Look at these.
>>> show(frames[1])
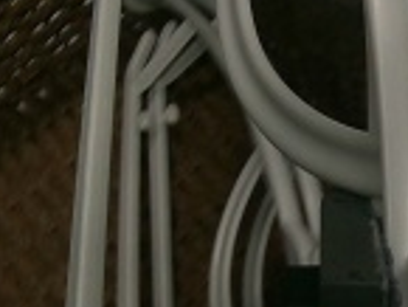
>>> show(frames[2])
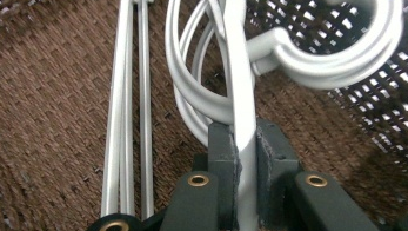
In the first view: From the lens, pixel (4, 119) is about 37.9 centimetres away.
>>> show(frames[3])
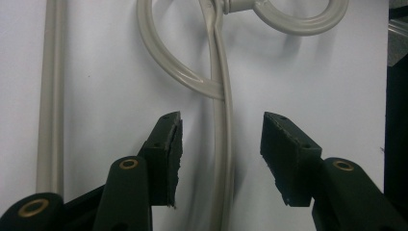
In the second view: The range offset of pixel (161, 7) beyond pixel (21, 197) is 6.0 centimetres.
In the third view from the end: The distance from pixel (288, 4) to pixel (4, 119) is 18.4 centimetres.
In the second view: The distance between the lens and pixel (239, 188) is 8.9 centimetres.
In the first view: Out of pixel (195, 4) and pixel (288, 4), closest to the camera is pixel (288, 4).
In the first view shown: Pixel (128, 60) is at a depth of 37.6 centimetres.
